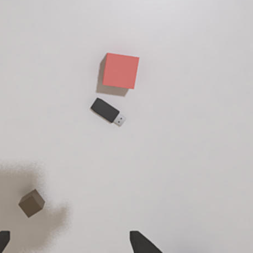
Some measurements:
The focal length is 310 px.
Along the gripper's pointing direction, the plug lies ahead of the fingertips by 239 mm.
The remaining forward travel before the fingers are even with the block at pixel (x=120, y=71) is 200 mm.
For pointing at the plug, the required shift in the wrist image is up.
To line the gripper up with the block at pixel (x=120, y=71) in its own frame, it must move 113 mm up.
The lateral correction needed for the plug is to the right.
Compared with the fingertips, the block at pixel (x=120, y=71) sits off to the side by 46 mm to the right.
